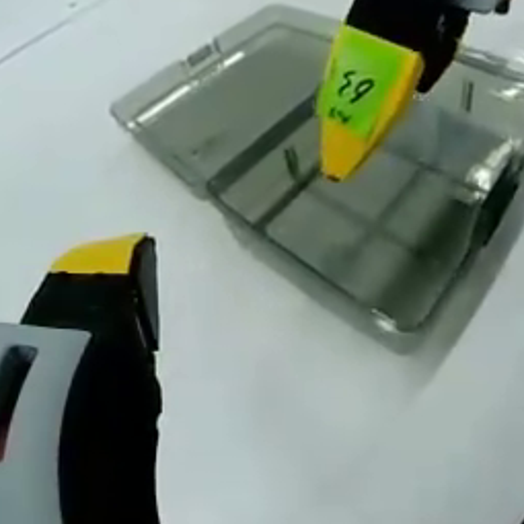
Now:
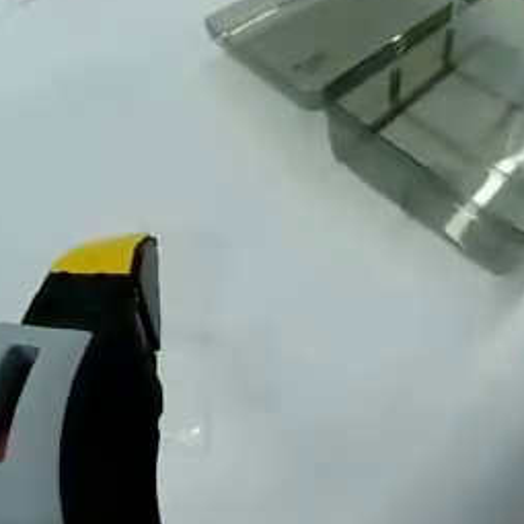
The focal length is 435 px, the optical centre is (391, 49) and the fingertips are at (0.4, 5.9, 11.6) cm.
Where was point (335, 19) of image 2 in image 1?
[238, 93]
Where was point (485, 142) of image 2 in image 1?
[390, 214]
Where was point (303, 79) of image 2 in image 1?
[198, 166]
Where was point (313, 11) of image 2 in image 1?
[218, 85]
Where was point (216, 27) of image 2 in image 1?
[121, 115]
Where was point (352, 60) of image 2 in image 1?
[246, 141]
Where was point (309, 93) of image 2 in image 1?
[199, 184]
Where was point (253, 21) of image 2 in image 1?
[156, 105]
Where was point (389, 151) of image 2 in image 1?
[274, 247]
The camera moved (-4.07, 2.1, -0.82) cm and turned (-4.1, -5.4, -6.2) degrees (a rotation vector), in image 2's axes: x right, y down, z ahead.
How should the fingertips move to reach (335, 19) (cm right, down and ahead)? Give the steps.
Match in image 1: (238, 93)
Lens distortion: too large to triangulate
Depth by eye ≈ 28.2 cm
Right of the camera = (x − centre x) × depth / focal length = (335 − 391) × 28.2 / 435 = -3.6 cm
Down from the camera = (y − centre y) × depth / focal length = (19 − 49) × 28.2 / 435 = -1.9 cm
From the fingertips = (right, down, depth) − fingertips = (-3.6, -1.9, 28.2) − (0.4, 5.9, 11.6) = (-4.0, -7.8, 16.6) cm
Would closing now pinch that exact spot? no
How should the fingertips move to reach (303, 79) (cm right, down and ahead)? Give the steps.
Match in image 1: (198, 166)
Lens distortion: too large to triangulate
Depth by eye ≈ 23.0 cm
Right of the camera = (x − centre x) × depth / focal length = (303 − 391) × 23.0 / 435 = -4.7 cm
Down from the camera = (y − centre y) × depth / focal length = (79 − 49) × 23.0 / 435 = 1.6 cm
From the fingertips = (right, down, depth) − fingertips = (-4.7, 1.6, 23.0) − (0.4, 5.9, 11.6) = (-5.1, -4.3, 11.4) cm
Would closing now pinch that exact spot? no
